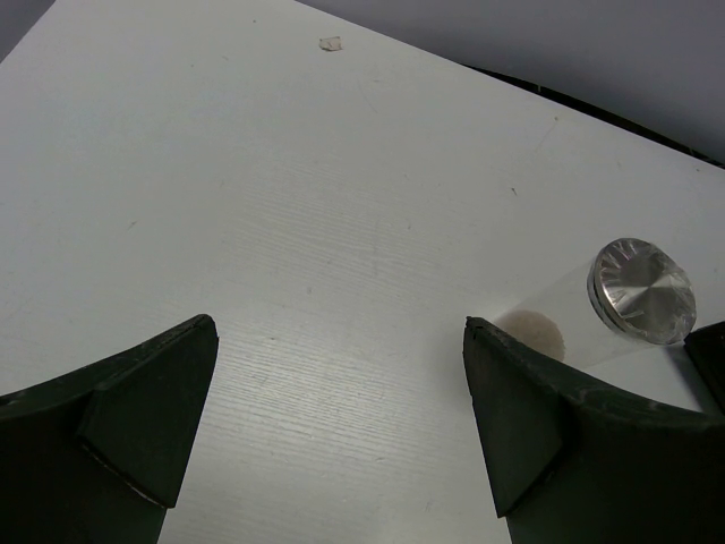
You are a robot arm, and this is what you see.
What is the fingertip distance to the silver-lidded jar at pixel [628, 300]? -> It measures 7.7 inches.
